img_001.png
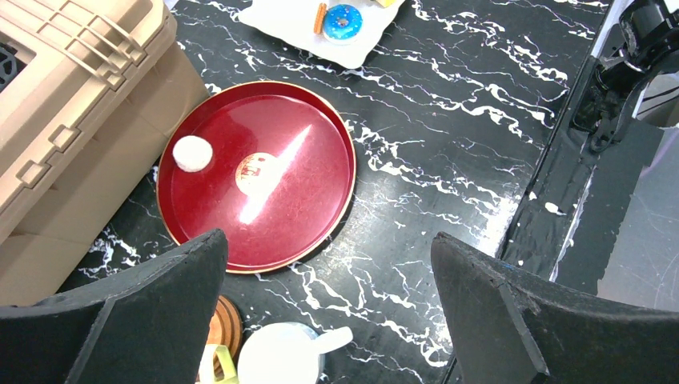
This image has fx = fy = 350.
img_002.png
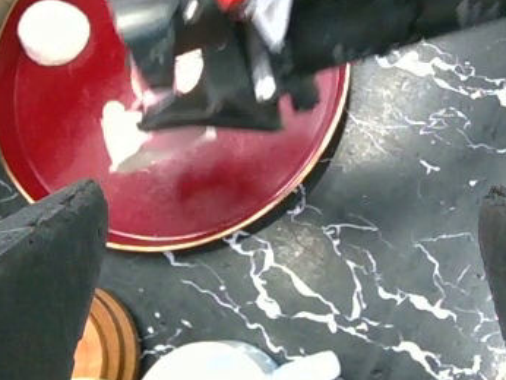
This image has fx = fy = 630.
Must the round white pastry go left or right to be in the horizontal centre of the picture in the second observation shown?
right
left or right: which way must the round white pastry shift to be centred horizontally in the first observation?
right
